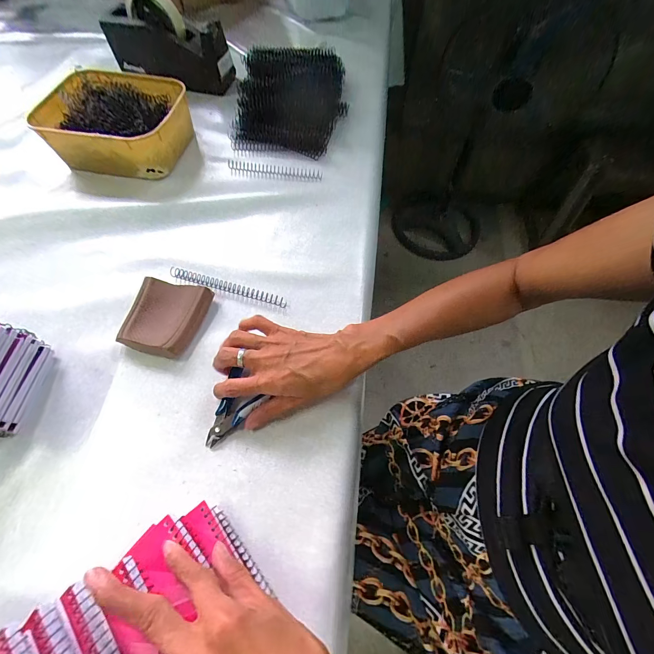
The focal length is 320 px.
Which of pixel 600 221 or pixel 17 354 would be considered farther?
pixel 17 354

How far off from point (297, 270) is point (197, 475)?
0.852 ft

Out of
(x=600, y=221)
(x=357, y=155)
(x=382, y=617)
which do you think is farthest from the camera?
(x=357, y=155)

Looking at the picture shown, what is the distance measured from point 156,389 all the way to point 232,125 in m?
0.455

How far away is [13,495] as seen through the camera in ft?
0.982

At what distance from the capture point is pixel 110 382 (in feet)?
1.148

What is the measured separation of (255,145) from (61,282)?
353 mm

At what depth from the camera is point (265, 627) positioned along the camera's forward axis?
19.5cm

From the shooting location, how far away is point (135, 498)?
0.299 m

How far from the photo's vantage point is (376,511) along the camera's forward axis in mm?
427

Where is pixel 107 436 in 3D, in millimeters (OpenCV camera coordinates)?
(-224, 112, 325)

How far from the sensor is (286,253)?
43.3cm

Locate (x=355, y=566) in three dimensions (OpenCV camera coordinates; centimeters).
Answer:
(3.6, 29.6, 39.4)

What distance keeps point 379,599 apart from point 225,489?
24.1cm

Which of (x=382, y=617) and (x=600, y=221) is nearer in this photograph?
(x=600, y=221)

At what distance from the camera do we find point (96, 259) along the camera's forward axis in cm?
42.6

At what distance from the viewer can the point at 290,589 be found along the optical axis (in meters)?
0.265

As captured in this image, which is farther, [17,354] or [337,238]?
[337,238]

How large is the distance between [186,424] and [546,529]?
353 millimetres

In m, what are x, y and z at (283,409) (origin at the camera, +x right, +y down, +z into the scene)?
(-0.043, 0.081, 0.317)

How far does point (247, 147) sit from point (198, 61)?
0.199 meters

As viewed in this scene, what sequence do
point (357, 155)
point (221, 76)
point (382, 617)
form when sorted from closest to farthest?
1. point (382, 617)
2. point (357, 155)
3. point (221, 76)

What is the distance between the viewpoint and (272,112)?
0.521 m
